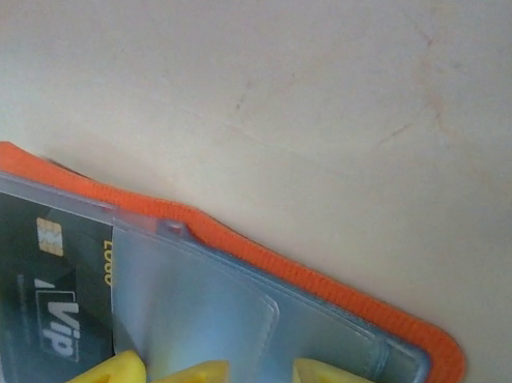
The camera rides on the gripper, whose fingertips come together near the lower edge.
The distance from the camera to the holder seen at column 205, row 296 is 104 mm.
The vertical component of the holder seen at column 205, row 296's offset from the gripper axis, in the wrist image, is 11 mm up.
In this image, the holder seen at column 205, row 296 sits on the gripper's left.
